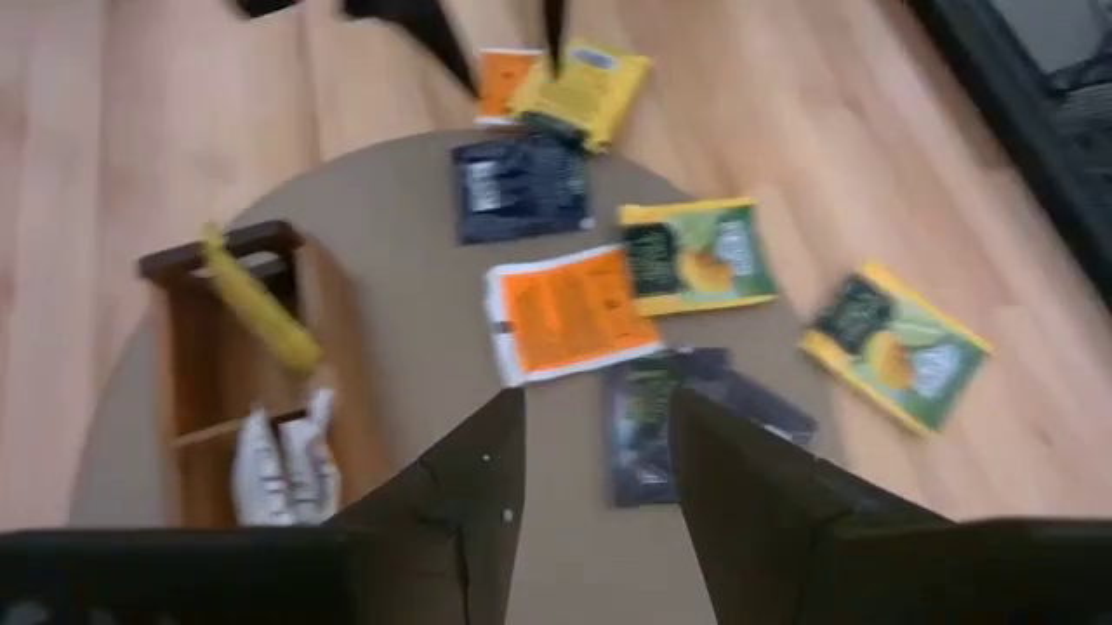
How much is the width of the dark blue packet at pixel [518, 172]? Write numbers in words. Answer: Three inches.
